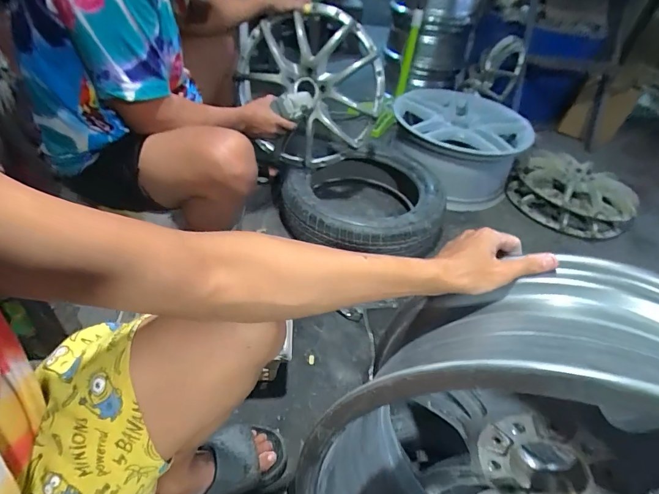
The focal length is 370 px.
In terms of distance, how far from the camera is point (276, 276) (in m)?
0.34

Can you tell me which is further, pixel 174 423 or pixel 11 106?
pixel 11 106

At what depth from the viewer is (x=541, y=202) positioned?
139.3 cm

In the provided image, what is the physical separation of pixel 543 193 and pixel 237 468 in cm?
135.7

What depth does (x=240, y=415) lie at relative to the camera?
2.470 ft

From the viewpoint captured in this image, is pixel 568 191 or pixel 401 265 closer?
pixel 401 265

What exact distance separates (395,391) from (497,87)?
165.3 centimetres

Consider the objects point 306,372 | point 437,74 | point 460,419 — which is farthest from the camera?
point 437,74

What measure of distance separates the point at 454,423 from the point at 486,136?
1.18 meters

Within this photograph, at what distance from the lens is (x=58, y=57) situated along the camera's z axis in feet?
2.06

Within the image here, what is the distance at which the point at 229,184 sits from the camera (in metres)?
0.64

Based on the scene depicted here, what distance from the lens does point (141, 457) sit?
0.36 metres

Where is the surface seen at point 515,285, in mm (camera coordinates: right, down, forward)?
(211, 43, 420)

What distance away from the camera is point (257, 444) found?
2.273 feet

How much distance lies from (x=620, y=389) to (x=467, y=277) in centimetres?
19.1

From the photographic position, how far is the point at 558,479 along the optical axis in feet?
1.50

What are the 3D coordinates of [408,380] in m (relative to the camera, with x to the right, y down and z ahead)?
(0.062, 0.104, 0.289)

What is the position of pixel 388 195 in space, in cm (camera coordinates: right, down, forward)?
(22.6, -19.8, 142.2)

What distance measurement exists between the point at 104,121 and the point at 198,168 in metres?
0.24

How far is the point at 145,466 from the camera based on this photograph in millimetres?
369

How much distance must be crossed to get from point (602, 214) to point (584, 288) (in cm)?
116.0

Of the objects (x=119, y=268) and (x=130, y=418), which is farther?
(x=130, y=418)

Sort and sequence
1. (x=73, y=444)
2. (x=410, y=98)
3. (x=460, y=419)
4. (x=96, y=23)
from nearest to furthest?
1. (x=73, y=444)
2. (x=460, y=419)
3. (x=96, y=23)
4. (x=410, y=98)
